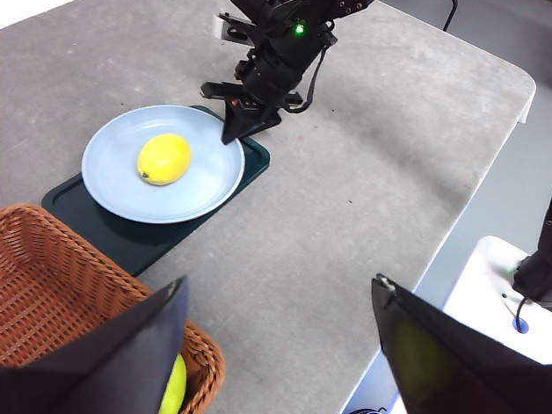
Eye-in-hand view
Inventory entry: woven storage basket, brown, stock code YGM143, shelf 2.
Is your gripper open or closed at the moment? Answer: My gripper is open.
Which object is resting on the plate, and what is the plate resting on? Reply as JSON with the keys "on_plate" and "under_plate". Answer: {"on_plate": "yellow lemon", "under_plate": "dark green tray"}
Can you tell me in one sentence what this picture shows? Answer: A grey tabletop holds a woven brown basket and a light blue plate with a yellow fruit on a dark tray, with another black robot arm reaching in at the top and my own gripper fingers in the foreground.
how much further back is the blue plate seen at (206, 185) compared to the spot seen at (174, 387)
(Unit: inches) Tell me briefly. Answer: Close to 18.5 inches.
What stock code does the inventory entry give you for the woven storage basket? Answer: The stock code is YGM143.
